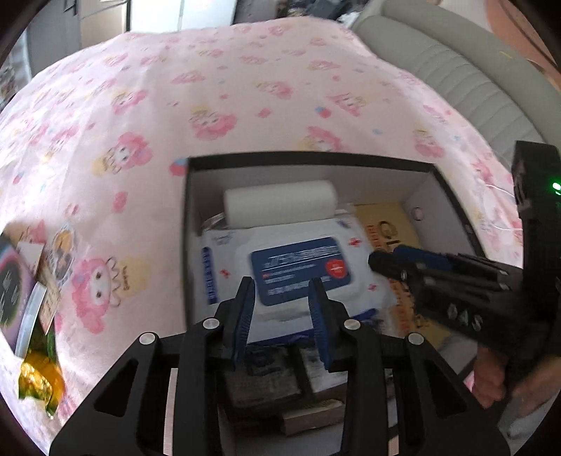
Q1. Which is the closer of the two, the surface at 153,92 or the surface at 195,279?
A1. The surface at 195,279 is closest.

Q2. Which is the closer of the two, the surface at 410,263 or the surface at 148,195?
A2. The surface at 410,263 is closest.

Q3. Which is the closer of the two, the surface at 285,385 or the surface at 336,162?
A3. The surface at 285,385 is closest.

Q4. Estimate the true distance between the surface at 285,385 and the surface at 239,138.
A4. Close to 32.1 cm.

Q5. How far is the surface at 239,138 from me, looking through this camera?
A5. The camera is 30.8 cm from the surface at 239,138.

